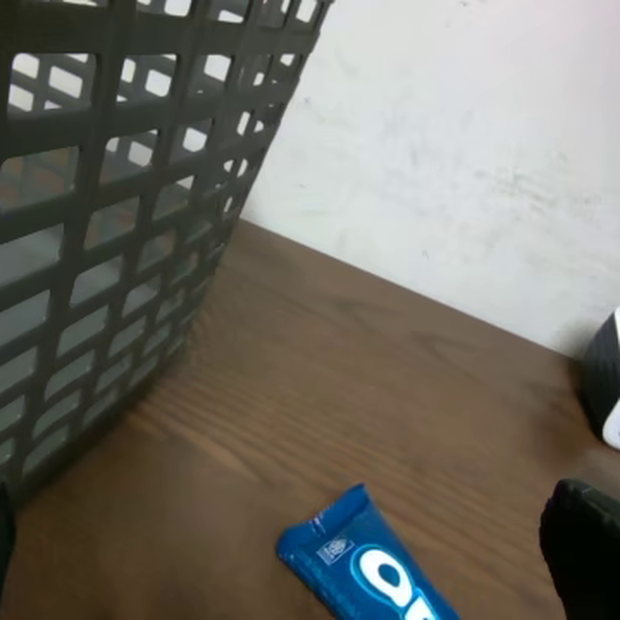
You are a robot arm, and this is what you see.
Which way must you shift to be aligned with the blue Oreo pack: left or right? Right
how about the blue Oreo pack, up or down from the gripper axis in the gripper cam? Down
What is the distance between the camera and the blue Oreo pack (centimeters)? Approx. 27.4 cm
